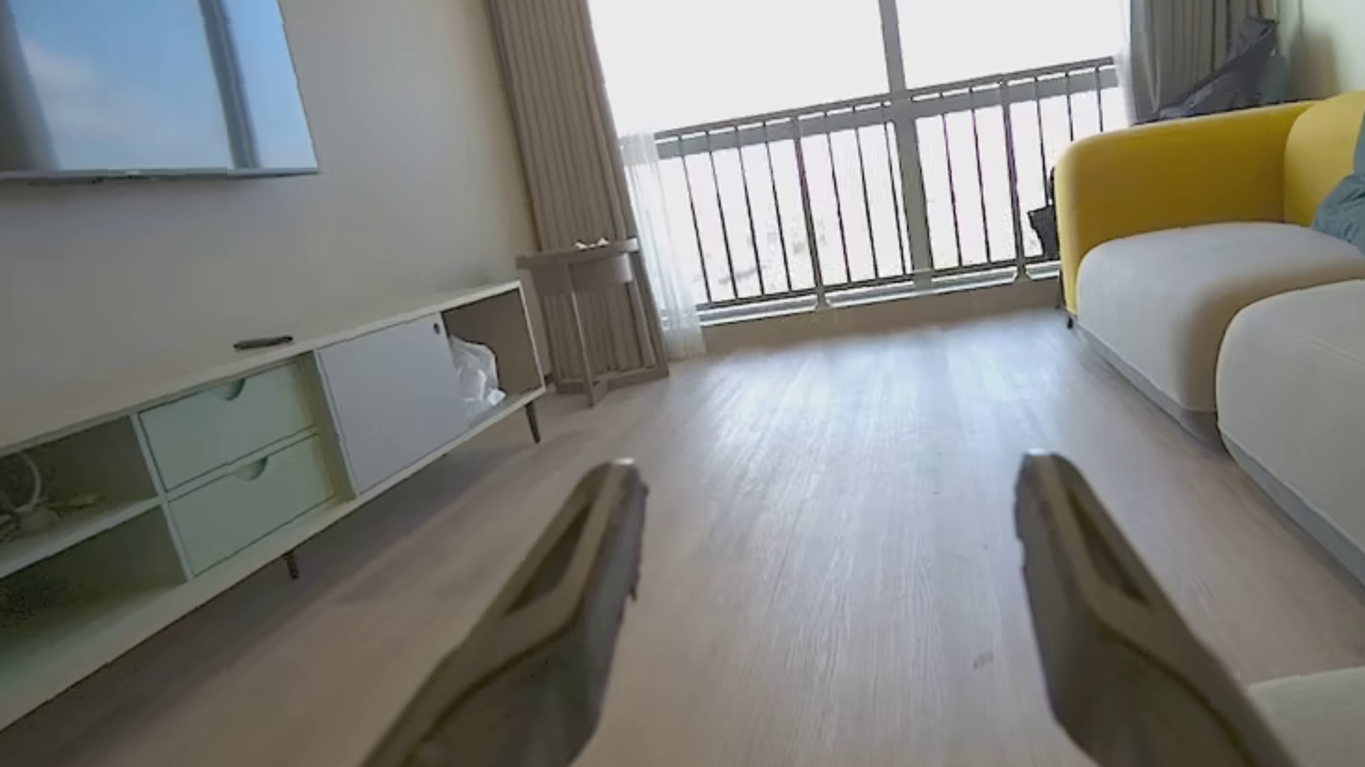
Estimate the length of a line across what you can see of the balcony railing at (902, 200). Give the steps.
Actual span ~ 80.1 cm
Opposite edges: (885, 95), (917, 286)
Span in pixels = sqrt((917 - 885)**2 + (286 - 95)**2) = 194 px
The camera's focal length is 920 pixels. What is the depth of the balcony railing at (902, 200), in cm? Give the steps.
Distance from the camera = focal length * actual span / span in pixels = 920 * 80.1 / 194 = 379.9 cm
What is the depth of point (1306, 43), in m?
3.031
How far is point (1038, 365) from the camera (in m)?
2.699
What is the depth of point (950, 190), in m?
3.839
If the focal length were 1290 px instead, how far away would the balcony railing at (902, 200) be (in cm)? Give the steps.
Distance from the camera = focal length * actual span / span in pixels = 1290 * 80.1 / 194 = 532.6 cm
